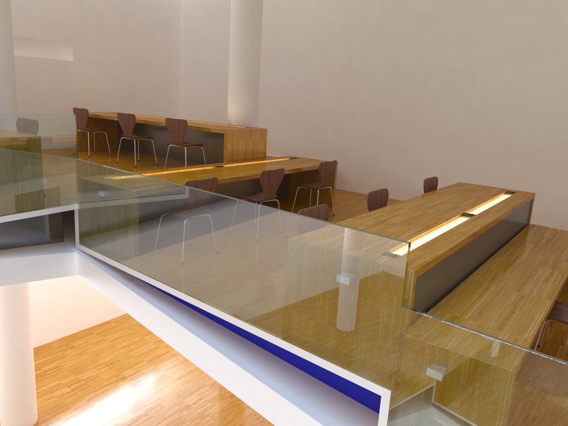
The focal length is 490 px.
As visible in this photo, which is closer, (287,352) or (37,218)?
(287,352)

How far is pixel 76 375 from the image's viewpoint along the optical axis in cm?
754

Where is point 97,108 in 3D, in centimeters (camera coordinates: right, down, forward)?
(-317, -177, 839)

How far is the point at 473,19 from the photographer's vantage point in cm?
634

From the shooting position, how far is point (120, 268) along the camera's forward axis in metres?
4.01

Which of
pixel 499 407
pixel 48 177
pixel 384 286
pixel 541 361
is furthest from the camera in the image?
pixel 48 177

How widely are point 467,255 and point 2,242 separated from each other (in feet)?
12.0

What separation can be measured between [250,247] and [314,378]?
3.08 feet

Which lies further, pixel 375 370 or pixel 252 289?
pixel 252 289

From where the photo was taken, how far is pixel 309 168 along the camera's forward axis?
589 centimetres

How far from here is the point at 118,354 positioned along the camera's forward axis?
8.21 metres

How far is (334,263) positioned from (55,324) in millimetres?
7434

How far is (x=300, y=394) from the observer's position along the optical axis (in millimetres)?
2945

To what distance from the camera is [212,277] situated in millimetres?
3258

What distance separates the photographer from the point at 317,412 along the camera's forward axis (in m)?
2.81

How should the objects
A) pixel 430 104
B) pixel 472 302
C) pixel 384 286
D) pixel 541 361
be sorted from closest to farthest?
1. pixel 541 361
2. pixel 384 286
3. pixel 472 302
4. pixel 430 104

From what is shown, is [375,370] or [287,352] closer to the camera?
[375,370]

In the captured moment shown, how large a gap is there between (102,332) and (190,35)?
5749 millimetres

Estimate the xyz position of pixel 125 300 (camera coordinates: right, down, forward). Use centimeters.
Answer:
(-127, 71, 395)

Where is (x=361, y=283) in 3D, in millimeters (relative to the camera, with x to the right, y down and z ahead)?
(392, 355, 2489)

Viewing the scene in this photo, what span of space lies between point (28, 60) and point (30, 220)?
4175mm

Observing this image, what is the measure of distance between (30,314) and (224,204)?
4.34 meters

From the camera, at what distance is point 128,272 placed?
3944 mm
